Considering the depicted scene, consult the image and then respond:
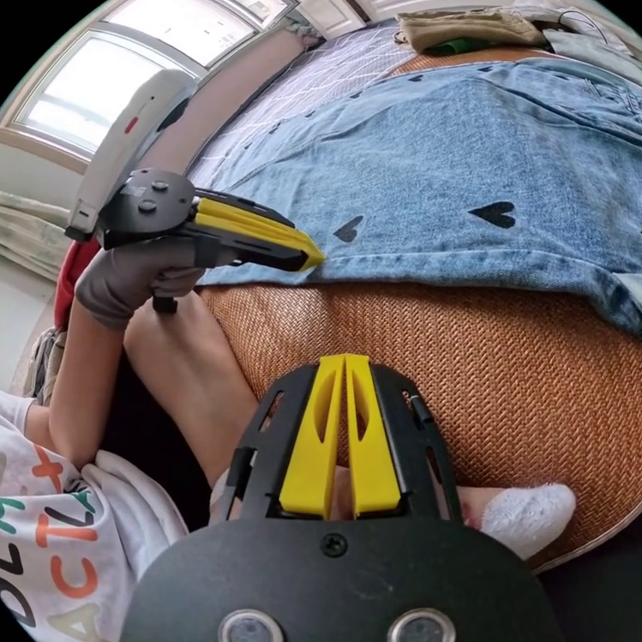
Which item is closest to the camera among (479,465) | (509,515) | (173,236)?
(509,515)

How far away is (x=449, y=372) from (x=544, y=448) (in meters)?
0.088

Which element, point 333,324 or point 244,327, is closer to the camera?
point 333,324

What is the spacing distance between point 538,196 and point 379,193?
173 mm

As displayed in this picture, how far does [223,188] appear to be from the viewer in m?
0.681

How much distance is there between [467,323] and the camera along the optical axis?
6.45 inches

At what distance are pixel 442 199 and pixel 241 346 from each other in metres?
0.299

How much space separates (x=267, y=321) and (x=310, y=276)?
82 millimetres

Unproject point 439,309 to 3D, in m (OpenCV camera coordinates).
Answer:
(0.095, -0.012, 0.183)

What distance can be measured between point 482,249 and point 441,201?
7.3cm

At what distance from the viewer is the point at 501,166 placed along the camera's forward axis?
16.7cm

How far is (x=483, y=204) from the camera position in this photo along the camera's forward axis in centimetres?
17.4

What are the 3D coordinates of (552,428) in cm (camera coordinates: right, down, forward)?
(14.7, 6.2, 9.8)

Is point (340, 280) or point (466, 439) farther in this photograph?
point (340, 280)

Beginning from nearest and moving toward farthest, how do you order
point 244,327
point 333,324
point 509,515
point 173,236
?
point 509,515 → point 173,236 → point 333,324 → point 244,327

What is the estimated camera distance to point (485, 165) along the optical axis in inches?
7.10

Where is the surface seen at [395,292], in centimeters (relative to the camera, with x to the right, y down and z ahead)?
(6.6, -2.7, 21.4)

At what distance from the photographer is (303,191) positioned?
37.5cm

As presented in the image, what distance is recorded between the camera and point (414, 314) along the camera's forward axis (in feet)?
0.636

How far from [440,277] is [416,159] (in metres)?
0.173

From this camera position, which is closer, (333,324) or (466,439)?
(466,439)

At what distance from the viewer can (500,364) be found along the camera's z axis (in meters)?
0.137

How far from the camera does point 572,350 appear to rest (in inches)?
4.27
